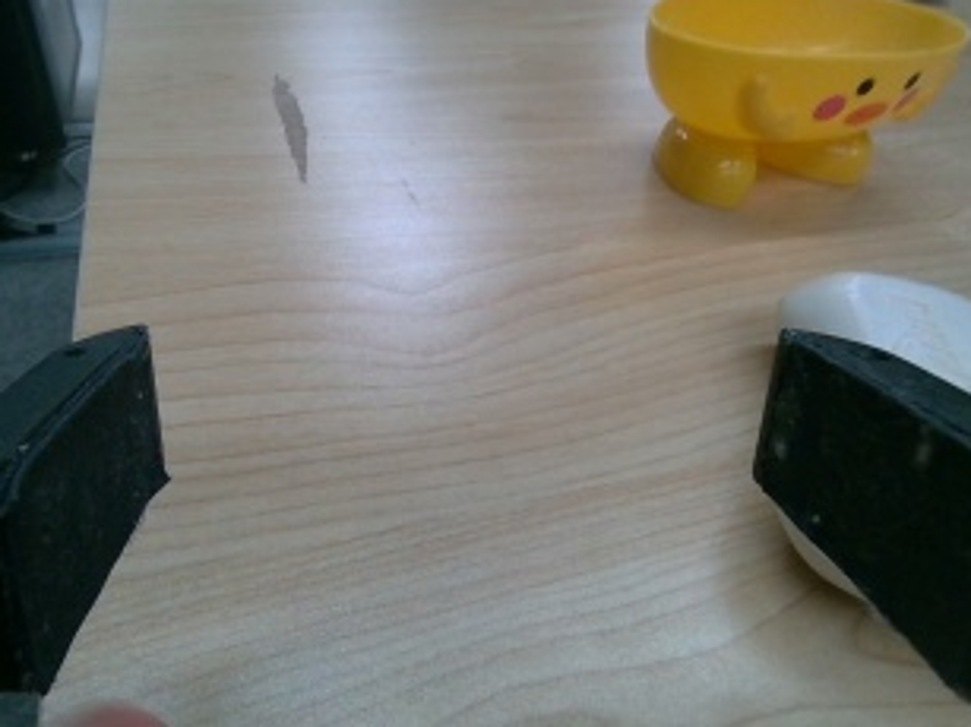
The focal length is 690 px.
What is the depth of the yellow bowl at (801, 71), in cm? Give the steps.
Physical size: about 8.7 cm
Opposite edges: (659, 94), (934, 94)
Apparent size = 934 - 659 = 275 px
Distance = focal length * physical size / apparent size = 690 * 8.7 / 275 = 21.8 cm
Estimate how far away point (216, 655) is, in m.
0.121
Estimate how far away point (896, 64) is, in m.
0.209
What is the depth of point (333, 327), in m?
0.187
